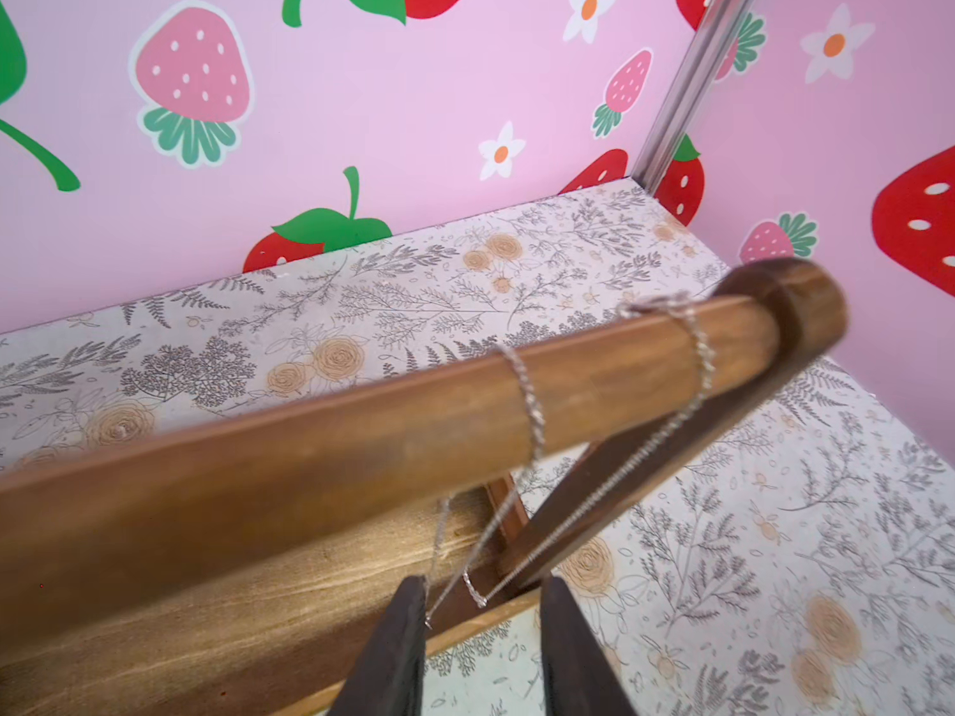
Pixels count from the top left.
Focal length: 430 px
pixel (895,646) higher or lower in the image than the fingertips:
lower
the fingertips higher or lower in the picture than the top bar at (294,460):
lower
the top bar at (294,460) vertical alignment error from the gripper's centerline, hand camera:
5.4 centimeters up
